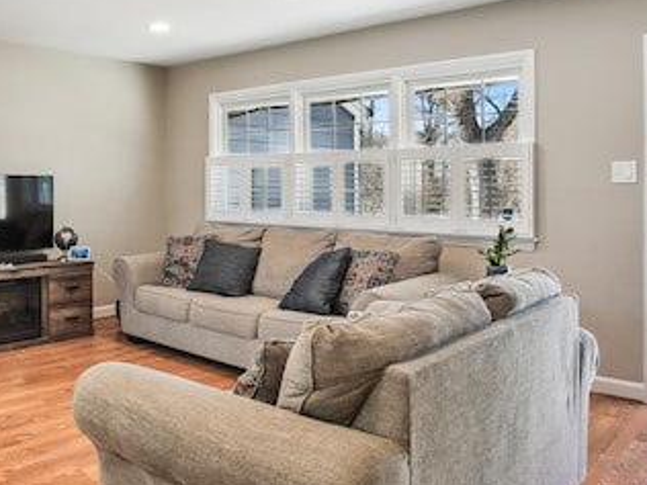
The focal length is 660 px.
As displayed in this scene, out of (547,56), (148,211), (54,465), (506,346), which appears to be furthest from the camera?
(148,211)

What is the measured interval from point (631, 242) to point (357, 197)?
1.85 m

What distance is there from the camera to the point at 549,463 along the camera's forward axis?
248cm

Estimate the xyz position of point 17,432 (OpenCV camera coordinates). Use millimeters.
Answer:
(-1534, 951, 3181)

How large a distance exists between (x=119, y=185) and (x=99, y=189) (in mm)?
235

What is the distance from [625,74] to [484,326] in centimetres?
252

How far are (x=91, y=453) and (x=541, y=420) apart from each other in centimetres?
192

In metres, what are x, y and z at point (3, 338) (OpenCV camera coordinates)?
(-2.42, 0.73, 4.73)

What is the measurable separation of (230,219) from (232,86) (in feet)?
3.97

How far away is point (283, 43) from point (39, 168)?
2.33 meters

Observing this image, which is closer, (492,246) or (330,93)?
(492,246)

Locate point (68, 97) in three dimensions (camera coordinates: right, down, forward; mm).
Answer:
(-2258, -1283, 5444)

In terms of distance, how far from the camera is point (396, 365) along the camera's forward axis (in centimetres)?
171

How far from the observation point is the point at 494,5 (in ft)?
14.3

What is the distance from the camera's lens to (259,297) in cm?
467

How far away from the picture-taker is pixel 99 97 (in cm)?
570

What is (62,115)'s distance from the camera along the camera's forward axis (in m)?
5.41

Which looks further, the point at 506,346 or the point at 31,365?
the point at 31,365

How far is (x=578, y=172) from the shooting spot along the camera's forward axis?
13.7 ft

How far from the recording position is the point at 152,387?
1.88 m

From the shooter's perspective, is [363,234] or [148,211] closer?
[363,234]

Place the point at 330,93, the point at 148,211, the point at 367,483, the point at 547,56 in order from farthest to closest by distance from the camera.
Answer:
1. the point at 148,211
2. the point at 330,93
3. the point at 547,56
4. the point at 367,483

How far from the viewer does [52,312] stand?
16.3 feet
